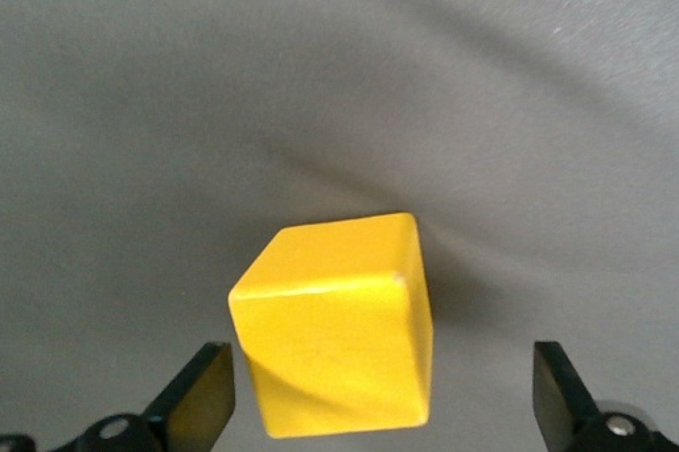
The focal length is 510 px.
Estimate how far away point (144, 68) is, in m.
0.175
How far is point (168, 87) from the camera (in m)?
0.176
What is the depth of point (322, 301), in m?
0.137
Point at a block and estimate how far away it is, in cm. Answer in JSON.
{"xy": [330, 305], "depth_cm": 13.7}
